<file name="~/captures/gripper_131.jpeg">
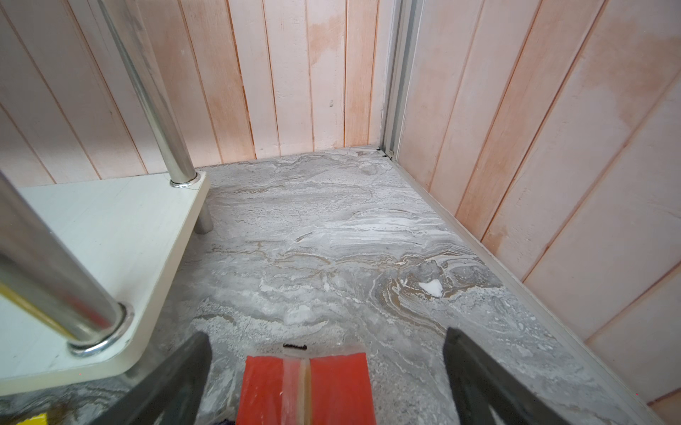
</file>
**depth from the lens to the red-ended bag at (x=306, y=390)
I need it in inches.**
6.1

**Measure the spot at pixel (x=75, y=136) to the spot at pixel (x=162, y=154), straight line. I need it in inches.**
11.6

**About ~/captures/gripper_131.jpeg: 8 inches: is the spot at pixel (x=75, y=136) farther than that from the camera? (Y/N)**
Y

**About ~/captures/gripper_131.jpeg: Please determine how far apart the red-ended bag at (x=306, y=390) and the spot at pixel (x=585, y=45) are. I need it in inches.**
12.0

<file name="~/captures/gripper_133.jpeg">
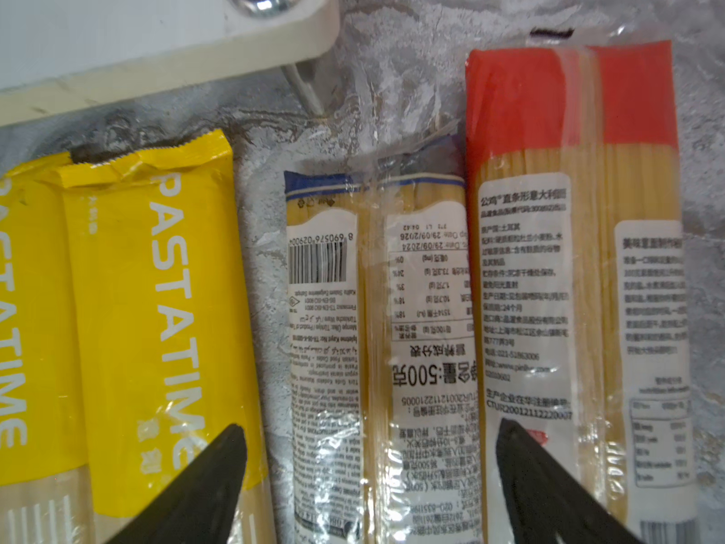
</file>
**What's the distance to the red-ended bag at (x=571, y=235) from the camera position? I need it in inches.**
4.7

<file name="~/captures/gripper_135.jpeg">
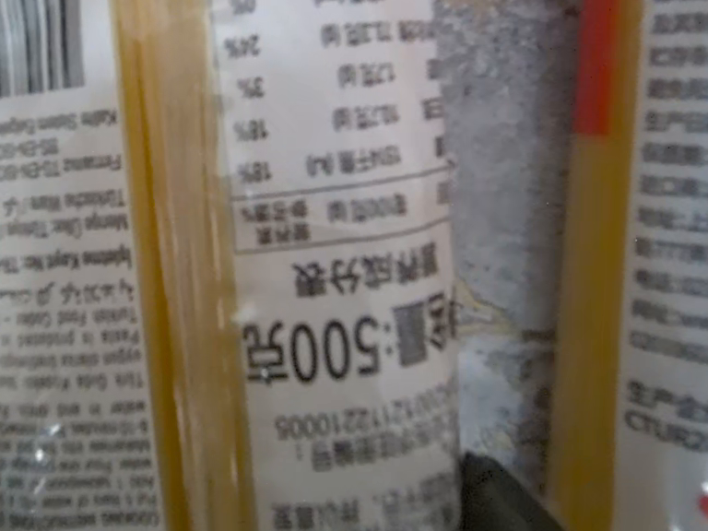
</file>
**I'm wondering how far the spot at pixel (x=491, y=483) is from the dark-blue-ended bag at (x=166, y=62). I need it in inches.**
2.7

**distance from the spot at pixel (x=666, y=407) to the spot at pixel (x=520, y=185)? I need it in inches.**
1.5

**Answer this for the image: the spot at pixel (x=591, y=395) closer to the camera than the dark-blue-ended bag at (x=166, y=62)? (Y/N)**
N

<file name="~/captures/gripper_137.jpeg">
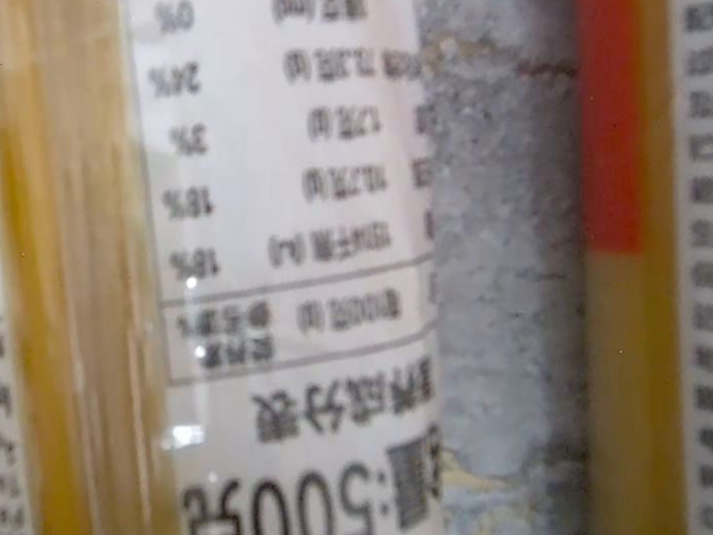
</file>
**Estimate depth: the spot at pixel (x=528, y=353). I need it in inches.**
4.4

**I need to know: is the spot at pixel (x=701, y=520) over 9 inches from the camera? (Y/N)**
N

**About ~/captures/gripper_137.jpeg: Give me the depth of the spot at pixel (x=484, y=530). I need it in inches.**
4.4

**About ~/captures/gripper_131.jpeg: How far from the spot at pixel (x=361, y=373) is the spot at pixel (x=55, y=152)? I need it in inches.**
22.3

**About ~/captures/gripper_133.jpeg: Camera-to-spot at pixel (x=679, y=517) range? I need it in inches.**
4.4

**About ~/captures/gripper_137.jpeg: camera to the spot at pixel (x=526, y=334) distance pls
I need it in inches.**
4.4

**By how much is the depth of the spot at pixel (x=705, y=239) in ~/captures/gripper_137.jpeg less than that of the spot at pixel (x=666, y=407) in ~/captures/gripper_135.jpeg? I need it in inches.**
0.9

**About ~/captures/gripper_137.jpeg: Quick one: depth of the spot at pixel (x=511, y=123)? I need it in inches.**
4.3

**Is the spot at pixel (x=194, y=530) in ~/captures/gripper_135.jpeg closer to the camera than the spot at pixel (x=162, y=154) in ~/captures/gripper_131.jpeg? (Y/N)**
Y

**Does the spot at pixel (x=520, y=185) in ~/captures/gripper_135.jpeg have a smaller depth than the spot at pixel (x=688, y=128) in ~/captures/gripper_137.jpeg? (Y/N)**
N

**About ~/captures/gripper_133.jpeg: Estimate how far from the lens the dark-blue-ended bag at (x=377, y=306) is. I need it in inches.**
5.2

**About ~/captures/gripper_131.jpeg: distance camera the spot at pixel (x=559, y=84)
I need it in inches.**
7.7

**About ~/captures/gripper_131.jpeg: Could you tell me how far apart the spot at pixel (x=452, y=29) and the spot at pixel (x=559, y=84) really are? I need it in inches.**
6.3

